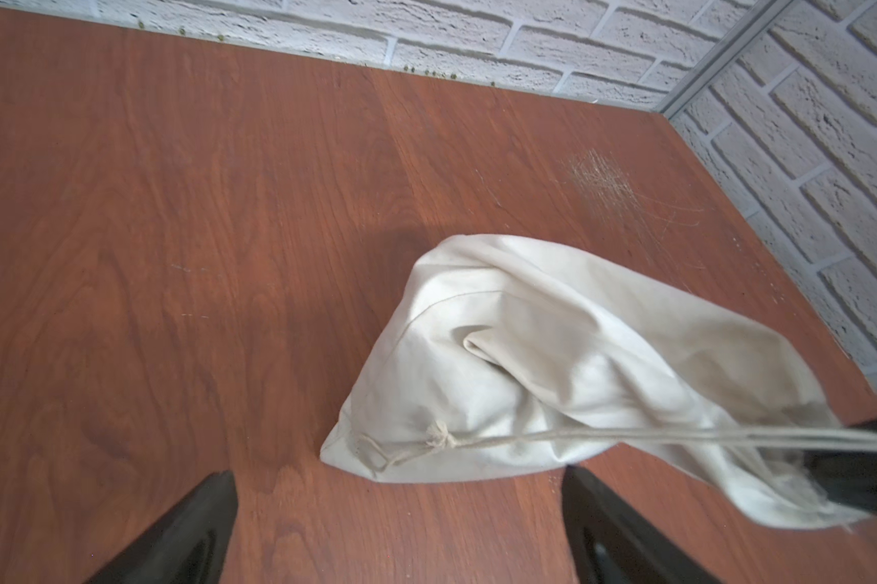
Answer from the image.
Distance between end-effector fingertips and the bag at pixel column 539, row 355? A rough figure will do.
8 cm
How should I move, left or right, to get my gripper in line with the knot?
Right
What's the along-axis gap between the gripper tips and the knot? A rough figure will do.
5 cm
